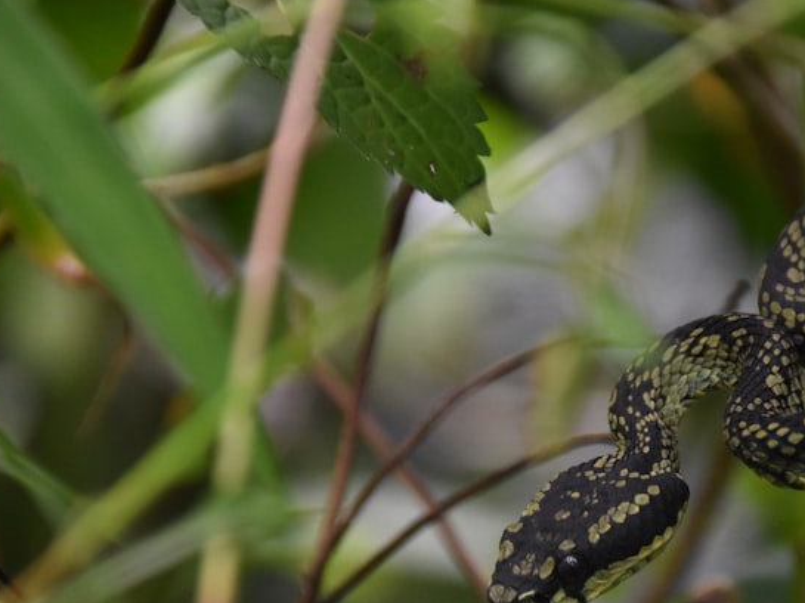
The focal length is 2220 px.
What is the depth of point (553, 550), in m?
0.49
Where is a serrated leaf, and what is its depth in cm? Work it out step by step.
Location: (409, 114)
Endpoints: (338, 34), (489, 209)
Apparent size = √((489 − 338)² + (209 − 34)²) = 231 px
True size ≈ 4.0 cm
Distance from the camera = focal length × true size ÷ apparent size = 2220 × 4.0 ÷ 231 = 38.4 cm
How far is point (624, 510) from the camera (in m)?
0.49
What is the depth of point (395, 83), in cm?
38.8
